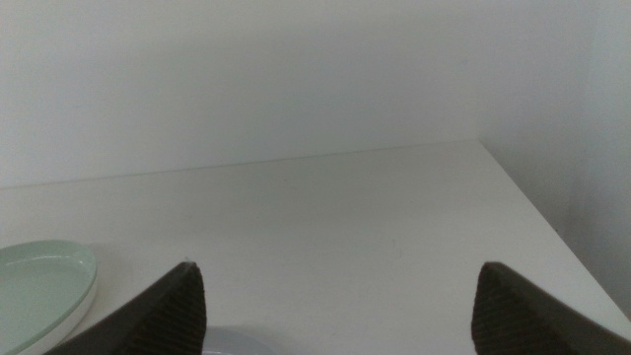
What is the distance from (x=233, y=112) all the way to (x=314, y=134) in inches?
4.58

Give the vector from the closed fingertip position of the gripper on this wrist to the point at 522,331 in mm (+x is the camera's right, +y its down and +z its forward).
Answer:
(38, 0, -25)

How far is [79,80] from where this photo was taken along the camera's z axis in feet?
1.937

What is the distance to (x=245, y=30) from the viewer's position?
0.566 m

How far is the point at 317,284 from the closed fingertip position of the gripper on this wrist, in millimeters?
283

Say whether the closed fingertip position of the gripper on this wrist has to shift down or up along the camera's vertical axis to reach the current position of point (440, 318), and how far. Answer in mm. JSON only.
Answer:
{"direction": "down", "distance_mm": 75}

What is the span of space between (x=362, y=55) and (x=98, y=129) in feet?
1.236

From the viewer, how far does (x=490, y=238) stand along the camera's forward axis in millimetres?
432

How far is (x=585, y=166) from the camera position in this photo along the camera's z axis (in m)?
0.618

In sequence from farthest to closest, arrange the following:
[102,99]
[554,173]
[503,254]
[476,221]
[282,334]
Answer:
[554,173] > [102,99] > [476,221] > [503,254] > [282,334]

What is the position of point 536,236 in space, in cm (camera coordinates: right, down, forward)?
(21.8, 5.4, 42.8)

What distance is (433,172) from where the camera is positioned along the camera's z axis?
0.570 m

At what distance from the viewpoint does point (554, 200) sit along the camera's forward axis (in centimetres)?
68.1

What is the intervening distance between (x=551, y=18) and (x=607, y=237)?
0.288 m

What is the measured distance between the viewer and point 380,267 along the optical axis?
1.340ft

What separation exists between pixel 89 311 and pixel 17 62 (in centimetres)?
37.5

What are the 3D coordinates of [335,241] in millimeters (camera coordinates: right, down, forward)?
(27, 63, 454)

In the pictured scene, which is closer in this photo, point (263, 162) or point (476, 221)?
point (476, 221)

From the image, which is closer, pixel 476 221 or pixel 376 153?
pixel 476 221

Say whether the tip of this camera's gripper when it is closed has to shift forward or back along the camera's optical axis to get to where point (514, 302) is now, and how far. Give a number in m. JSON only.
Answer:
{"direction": "back", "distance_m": 0.022}

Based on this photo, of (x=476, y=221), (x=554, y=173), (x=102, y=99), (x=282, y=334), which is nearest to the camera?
(x=282, y=334)

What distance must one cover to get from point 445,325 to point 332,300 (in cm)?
9.2

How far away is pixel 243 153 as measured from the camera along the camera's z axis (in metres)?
0.642

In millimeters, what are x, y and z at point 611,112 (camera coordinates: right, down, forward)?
(372, -82, 549)

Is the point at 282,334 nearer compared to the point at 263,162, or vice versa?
the point at 282,334

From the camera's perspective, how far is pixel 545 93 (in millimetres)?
609
